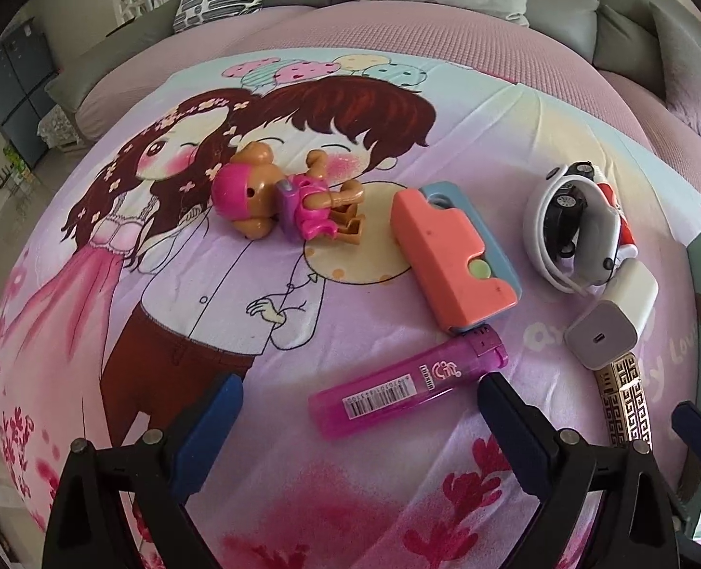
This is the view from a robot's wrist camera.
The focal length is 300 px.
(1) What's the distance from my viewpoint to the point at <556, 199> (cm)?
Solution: 11.4
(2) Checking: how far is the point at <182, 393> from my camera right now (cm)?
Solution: 11.2
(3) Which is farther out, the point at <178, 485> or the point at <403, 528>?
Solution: point at <403, 528>
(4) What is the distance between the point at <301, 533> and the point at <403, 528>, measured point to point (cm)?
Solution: 4.0
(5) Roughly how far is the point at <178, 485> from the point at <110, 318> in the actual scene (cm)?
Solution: 12.5
